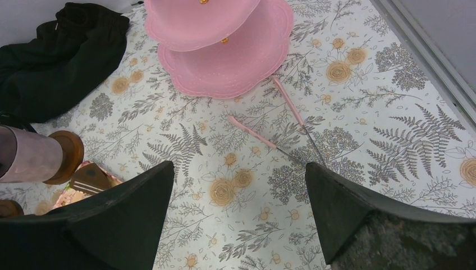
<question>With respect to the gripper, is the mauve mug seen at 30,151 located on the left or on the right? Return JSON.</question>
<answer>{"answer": "left"}</answer>
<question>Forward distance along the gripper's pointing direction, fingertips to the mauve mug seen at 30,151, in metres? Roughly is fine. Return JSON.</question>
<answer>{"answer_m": 0.15}</answer>
